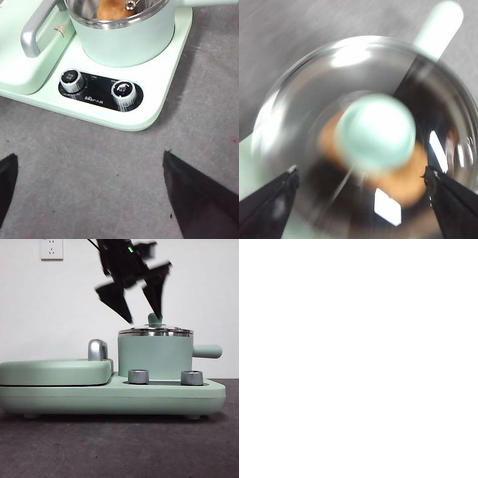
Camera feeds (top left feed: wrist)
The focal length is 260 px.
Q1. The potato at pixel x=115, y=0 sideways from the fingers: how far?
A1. right: 3.5 centimeters

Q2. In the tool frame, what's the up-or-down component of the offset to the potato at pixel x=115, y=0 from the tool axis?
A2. up: 6.6 centimeters

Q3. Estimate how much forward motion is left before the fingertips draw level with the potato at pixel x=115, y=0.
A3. 28.2 centimeters

